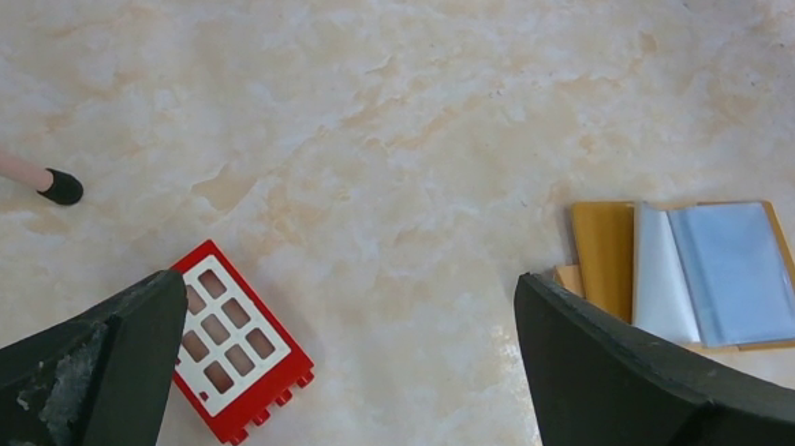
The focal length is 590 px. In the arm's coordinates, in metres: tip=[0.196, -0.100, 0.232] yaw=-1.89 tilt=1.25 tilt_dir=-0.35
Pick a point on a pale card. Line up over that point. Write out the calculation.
Pale card: pixel (735, 274)
Going straight down, the gripper lands at: (313, 382)
Error right in the picture ≈ 0.278 m
Error up in the picture ≈ 0.069 m
Picture right, in the arm's axes = (cos(yaw), sin(yaw)) = (cos(-1.89), sin(-1.89)) = (-0.314, -0.949)
Picture up, in the arm's axes = (-sin(yaw), cos(yaw)) = (0.949, -0.314)
Move = error right · picture right + error up · picture up = 0.278 · (-0.314, -0.949) + 0.069 · (0.949, -0.314) = (-0.022, -0.285) m
Goal = tip + move = (0.196, -0.100) + (-0.022, -0.285) = (0.174, -0.385) m
Length of the move = √((-0.022)² + (-0.285)²) = 0.286 m
Lined up before the move (within 0.02 m)? 0.286 ≥ 0.02, so no
